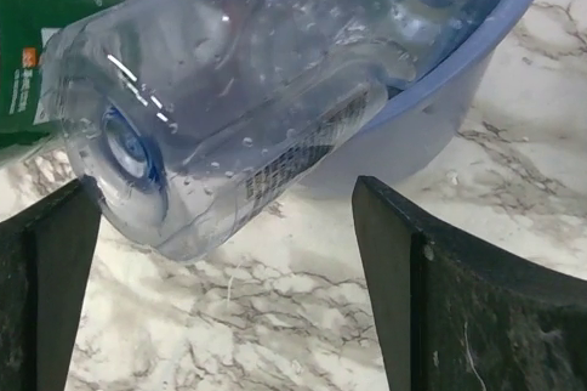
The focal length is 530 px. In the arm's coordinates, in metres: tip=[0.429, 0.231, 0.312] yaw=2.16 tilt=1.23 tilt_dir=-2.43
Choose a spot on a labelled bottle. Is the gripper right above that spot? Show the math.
Labelled bottle: at (212, 81)
Where the gripper would land: (223, 186)
Error right in the picture ~ 0.005 m (as if seen from straight overhead; perspective puts the point's pixel left of the landing spot)
Error up in the picture ~ 0.023 m
Picture right, in the arm's axes = (cos(yaw), sin(yaw)) = (cos(2.16), sin(2.16)) = (-0.556, 0.831)
Picture up, in the arm's axes = (-sin(yaw), cos(yaw)) = (-0.831, -0.556)
Move = error right * picture right + error up * picture up = 0.005 * (-0.556, 0.831) + 0.023 * (-0.831, -0.556) = (-0.022, -0.009) m
Goal = tip + move = (0.429, 0.231) + (-0.022, -0.009) = (0.407, 0.222) m
Distance to move = sqrt((-0.022)**2 + (-0.009)**2) = 0.024 m
Lined up (within 0.02 m)? 0.024 >= 0.02, so no
